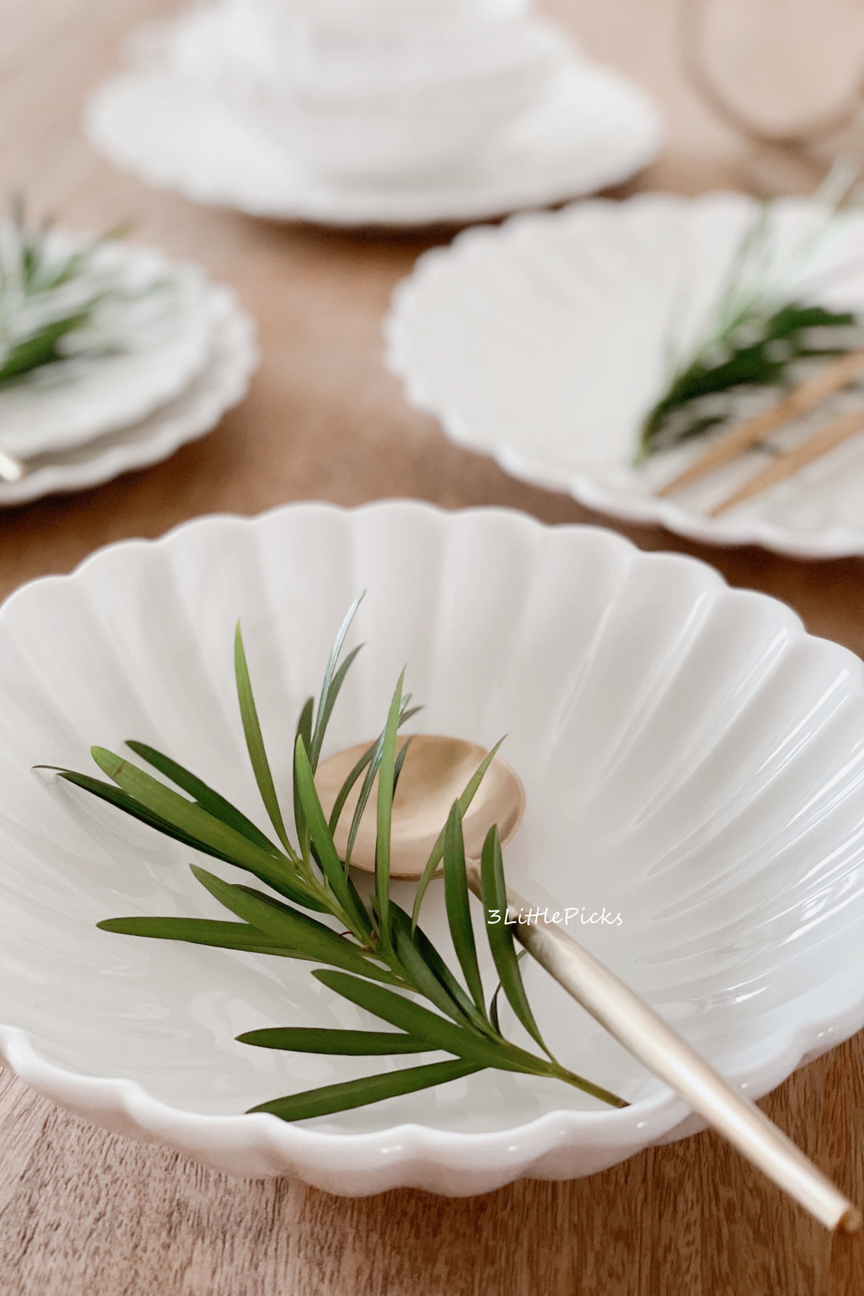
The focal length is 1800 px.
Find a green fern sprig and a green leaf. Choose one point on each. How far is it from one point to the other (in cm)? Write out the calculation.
Green fern sprig: pixel (330, 888), depth: about 38.9 cm
Green leaf: pixel (387, 813), depth: about 37.5 cm
Difference in the image plane: about 2.2 cm
Depth difference = 38.9 - 37.5 = 1.4 cm
Straight-line distance = sqrt(difference in the image plane^2 + depth difference^2) = sqrt(2.2^2 + 1.4^2) = 2.6 cm
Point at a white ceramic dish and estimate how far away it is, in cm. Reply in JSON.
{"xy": [284, 190], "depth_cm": 76.9}
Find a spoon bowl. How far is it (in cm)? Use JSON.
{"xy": [424, 801], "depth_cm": 43.1}
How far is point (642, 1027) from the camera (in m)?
0.335
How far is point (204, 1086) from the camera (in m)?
0.357
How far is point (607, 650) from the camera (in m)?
0.459
